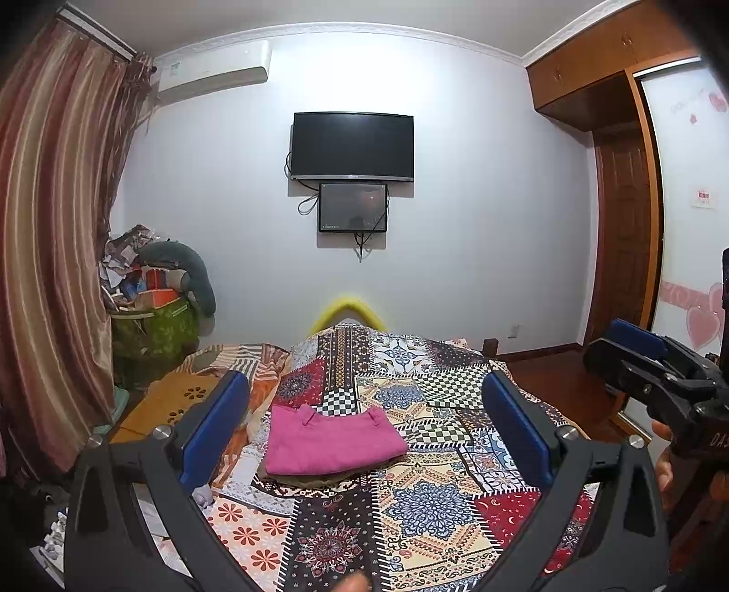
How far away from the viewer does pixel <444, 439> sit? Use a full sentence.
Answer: The camera sees pixel <444, 439> at a depth of 0.50 m.
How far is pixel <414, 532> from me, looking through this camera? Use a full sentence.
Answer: In camera coordinates, pixel <414, 532> has a depth of 0.27 m.
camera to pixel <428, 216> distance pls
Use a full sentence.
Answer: Relative to the camera, pixel <428, 216> sits at a depth of 1.69 m.
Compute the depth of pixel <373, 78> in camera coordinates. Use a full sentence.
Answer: The depth of pixel <373, 78> is 1.44 m.
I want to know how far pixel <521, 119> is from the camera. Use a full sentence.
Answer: Pixel <521, 119> sits 1.59 m from the camera.
